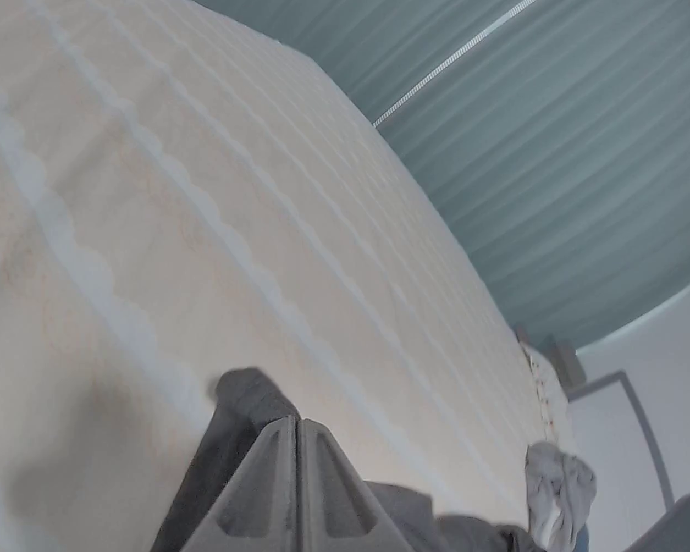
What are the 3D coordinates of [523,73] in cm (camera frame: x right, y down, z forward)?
(83.3, -88.4, 102.4)

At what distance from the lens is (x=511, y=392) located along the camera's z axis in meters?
0.57

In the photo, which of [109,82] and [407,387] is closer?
[109,82]

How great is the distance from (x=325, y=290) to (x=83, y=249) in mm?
146

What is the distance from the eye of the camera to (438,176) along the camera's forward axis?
131.6cm

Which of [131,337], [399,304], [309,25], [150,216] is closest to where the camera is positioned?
[131,337]

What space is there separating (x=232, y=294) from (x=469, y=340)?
1.365 feet

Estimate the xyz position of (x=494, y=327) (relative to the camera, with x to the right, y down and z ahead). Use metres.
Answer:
(0.411, 0.137, 0.743)

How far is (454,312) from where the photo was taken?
1.474ft

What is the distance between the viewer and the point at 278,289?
161 mm

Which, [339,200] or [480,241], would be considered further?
[480,241]

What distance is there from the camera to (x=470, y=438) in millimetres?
278

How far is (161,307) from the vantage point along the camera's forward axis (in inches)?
3.94

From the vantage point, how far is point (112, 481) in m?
0.05

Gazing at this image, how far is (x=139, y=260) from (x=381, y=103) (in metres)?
1.42

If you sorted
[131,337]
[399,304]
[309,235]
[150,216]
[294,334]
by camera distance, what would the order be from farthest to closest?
[399,304], [309,235], [294,334], [150,216], [131,337]

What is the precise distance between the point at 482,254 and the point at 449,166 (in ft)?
1.54

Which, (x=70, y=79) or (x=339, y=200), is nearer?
(x=70, y=79)

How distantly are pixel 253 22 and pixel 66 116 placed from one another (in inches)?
67.84

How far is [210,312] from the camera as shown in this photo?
0.12m

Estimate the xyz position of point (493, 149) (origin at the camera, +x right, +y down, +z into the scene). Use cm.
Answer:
(70.3, -57.3, 120.6)

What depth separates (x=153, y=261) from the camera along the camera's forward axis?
106mm

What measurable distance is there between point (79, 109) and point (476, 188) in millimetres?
1462
